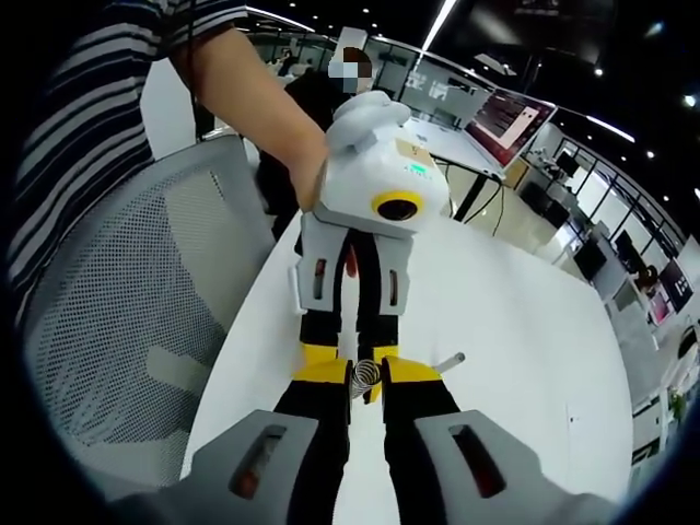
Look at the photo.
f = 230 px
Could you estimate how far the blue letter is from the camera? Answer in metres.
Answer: not in frame
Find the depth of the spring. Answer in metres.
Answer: 0.120
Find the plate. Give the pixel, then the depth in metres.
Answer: can't see any plate
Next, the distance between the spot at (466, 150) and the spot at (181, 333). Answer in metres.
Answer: 0.703
